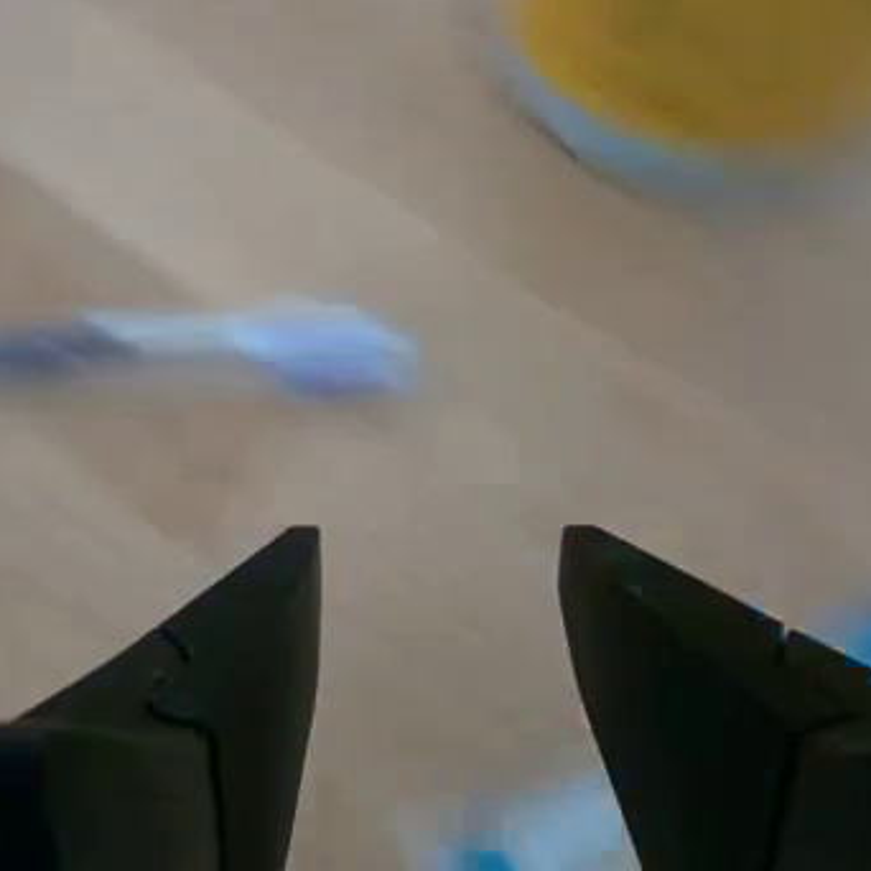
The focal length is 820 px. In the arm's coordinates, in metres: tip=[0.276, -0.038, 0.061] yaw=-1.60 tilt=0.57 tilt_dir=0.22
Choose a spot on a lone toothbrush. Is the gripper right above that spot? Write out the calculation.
Lone toothbrush: at (52, 355)
Going straight down, the gripper lands at: (459, 562)
Error right in the picture ≈ -0.097 m
Error up in the picture ≈ 0.049 m
Picture right, in the arm's axes = (cos(yaw), sin(yaw)) = (cos(-1.60), sin(-1.60)) = (-0.029, -1.000)
Picture up, in the arm's axes = (-sin(yaw), cos(yaw)) = (1.000, -0.029)
Move = error right · picture right + error up · picture up = -0.097 · (-0.029, -1.000) + 0.049 · (1.000, -0.029) = (0.052, 0.096) m
New position = tip + move = (0.276, -0.038) + (0.052, 0.096) = (0.328, 0.058) m
Length of the move = √(0.052² + 0.096²) = 0.109 m
Lined up (within 0.02 m)? 0.109 ≥ 0.02, so no
